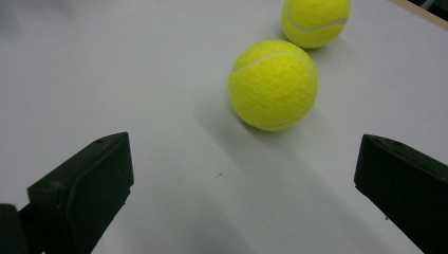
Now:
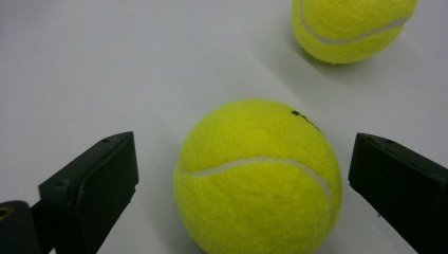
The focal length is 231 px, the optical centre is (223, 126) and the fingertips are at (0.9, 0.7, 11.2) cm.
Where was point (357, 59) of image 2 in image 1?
[320, 44]
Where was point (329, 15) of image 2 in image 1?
[304, 13]
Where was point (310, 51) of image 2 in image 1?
[292, 38]
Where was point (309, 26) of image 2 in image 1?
[293, 21]
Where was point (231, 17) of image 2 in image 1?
[241, 19]
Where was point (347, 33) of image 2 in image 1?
[314, 24]
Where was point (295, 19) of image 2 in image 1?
[284, 18]
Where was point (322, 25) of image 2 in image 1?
[301, 20]
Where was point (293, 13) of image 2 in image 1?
[282, 15]
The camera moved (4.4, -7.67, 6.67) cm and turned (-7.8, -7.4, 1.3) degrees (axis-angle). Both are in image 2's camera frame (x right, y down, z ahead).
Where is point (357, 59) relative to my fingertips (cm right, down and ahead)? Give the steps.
Match in image 1: (320, 44)
Lens distortion: small
With the camera's turn undone = (320, 44) rotated by (7.8, 7.4, -1.3) degrees = (363, -4)
Disparity in y = -4 - 59 = -63 px
Pixels from centre = -4 - 126 = -130 px
Depth = (focal length * move down - pixels from centre * move ahead) / disparity = (231 * (-7.67) - (-130) * 6.67) / (-63) = (-1771.77 - (-867.1)) / (-63) = -904.67 / (-63) = 14.4 cm
Right of the camera = (x - centre x) * depth / focal length = (357 - 223) * 14.4 / 231 = 8.4 cm
Down from the camera = (y - centre y) * depth / focal length = (59 - 126) * 14.4 / 231 = -4.2 cm
Offset = (right, down, depth) - fingertips = (8.4, -4.2, 14.4) - (0.9, 0.7, 11.2) = (7.5, -4.9, 3.2) cm
Would the fingertips close on that exact spot? no
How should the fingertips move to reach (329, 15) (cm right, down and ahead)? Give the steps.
Match in image 1: (304, 13)
Lens distortion: small
With the camera's turn undone = (304, 13) rotated by (7.8, 7.4, -1.3) degrees = (345, -40)
Disparity in y = -40 - 15 = -55 px
Pixels from centre = -40 - 126 = -166 px
Depth = (focal length * move down - pixels from centre * move ahead) / disparity = (231 * (-7.67) - (-166) * 6.67) / (-55) = (-1771.77 - (-1107.22)) / (-55) = -664.55 / (-55) = 12.1 cm
Right of the camera = (x - centre x) * depth / focal length = (329 - 223) * 12.1 / 231 = 5.6 cm
Down from the camera = (y - centre y) * depth / focal length = (15 - 126) * 12.1 / 231 = -5.8 cm
Offset = (right, down, depth) - fingertips = (5.6, -5.8, 12.1) - (0.9, 0.7, 11.2) = (4.7, -6.5, 0.9) cm
Would the fingertips close on that exact spot? no
